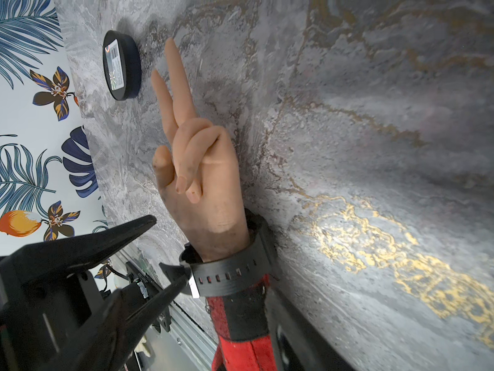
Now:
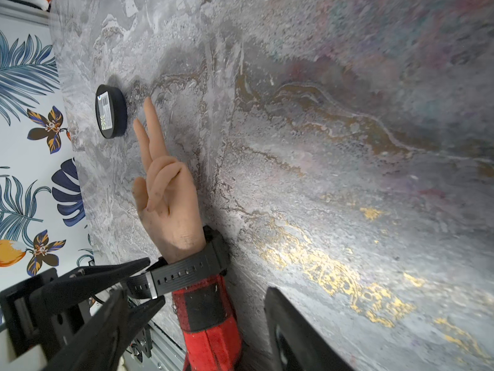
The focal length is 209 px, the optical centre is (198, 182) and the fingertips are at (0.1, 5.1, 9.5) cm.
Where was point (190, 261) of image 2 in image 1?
[233, 262]
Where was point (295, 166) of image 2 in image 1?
[409, 130]
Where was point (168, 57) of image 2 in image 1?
out of view
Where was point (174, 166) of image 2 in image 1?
[210, 132]
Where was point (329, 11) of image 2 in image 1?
out of view
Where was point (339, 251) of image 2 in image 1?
[474, 263]
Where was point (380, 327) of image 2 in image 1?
out of view
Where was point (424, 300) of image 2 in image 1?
out of view
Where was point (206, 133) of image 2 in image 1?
[252, 86]
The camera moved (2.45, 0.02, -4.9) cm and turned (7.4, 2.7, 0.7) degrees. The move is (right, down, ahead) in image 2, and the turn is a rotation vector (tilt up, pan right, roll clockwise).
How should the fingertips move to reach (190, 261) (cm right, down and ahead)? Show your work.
In image 1: (233, 262)
Lens distortion: small
Corrected for the turn = (233, 262) rotated by (-7.4, -2.7, -0.7) degrees = (226, 294)
Shift in x = 226 − 190 = 36 px
Pixels from centre = 226 − 198 = 28 px
Depth = (focal length × move right − pixels from centre × move ahead) ÷ shift = (209 × 2.45 − 28 × (-4.9)) ÷ 36 = (512.05 − (-137.2)) ÷ 36 = 649.25 ÷ 36 = 18.0 cm
Right of the camera ≈ -0.7 cm
Down from the camera ≈ 6.4 cm
From the fingertips = (right, down, depth) − fingertips = (-0.7, 6.4, 18.0) − (0.1, 5.1, 9.5) = (-0.8, 1.3, 8.5) cm
Would closing now pinch that exact spot? no
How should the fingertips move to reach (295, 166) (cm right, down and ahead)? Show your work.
In image 1: (409, 130)
Lens distortion: small
Corrected for the turn = (409, 130) rotated by (-7.4, -2.7, -0.7) degrees = (385, 157)
Shift in x = 385 − 295 = 90 px
Pixels from centre = 385 − 198 = 187 px
Depth = (focal length × move right − pixels from centre × move ahead) ÷ shift = (209 × 2.45 − 187 × (-4.9)) ÷ 90 = (512.05 − (-916.3)) ÷ 90 = 1428.35 ÷ 90 = 15.9 cm
Right of the camera = (x − centre x) × depth ÷ focal length = (295 − 198) × 15.9 ÷ 209 = 7.4 cm
Down from the camera = (y − centre y) × depth ÷ focal length = (166 − 182) × 15.9 ÷ 209 = -1.2 cm
From the fingertips = (right, down, depth) − fingertips = (7.4, -1.2, 15.9) − (0.1, 5.1, 9.5) = (7.3, -6.3, 6.4) cm
Would closing now pinch that exact spot? no
